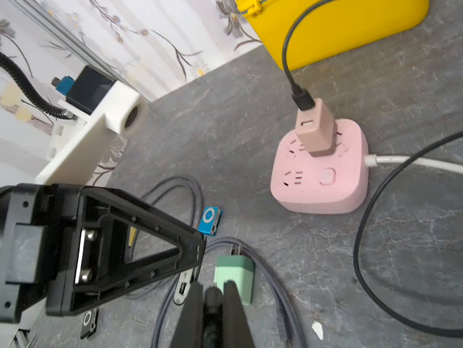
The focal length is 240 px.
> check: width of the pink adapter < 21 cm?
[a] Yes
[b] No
[a]
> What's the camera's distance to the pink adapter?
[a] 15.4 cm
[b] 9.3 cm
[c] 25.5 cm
[c]
